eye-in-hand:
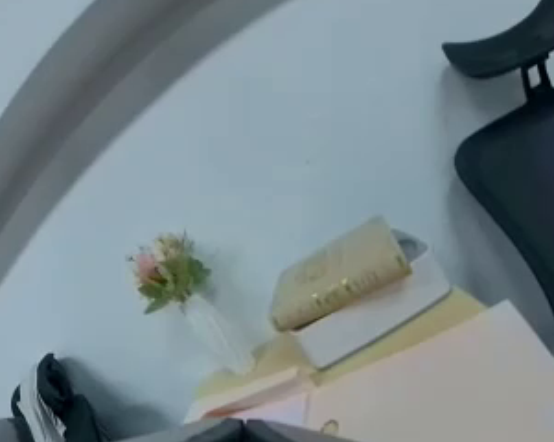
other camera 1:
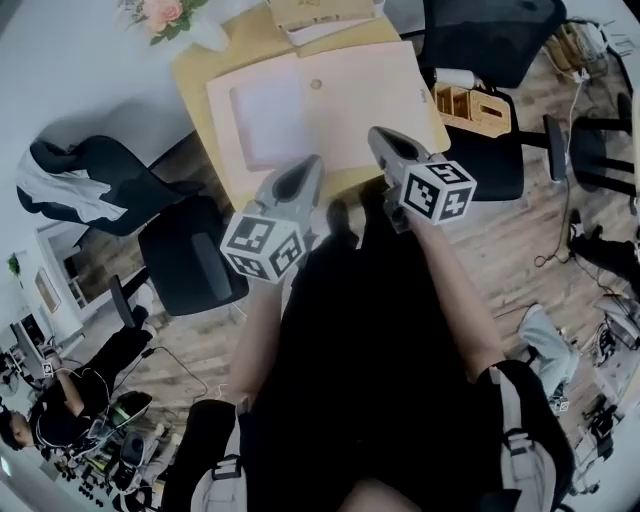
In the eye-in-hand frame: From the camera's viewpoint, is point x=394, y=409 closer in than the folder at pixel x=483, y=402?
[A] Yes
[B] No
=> [B]
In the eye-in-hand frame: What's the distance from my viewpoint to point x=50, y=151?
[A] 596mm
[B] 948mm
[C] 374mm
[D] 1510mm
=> [A]
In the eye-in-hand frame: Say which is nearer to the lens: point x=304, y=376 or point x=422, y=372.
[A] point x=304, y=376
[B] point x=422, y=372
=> [B]
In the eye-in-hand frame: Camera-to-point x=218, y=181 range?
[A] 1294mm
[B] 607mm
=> [B]
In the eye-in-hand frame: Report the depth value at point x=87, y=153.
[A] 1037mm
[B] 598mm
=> [B]
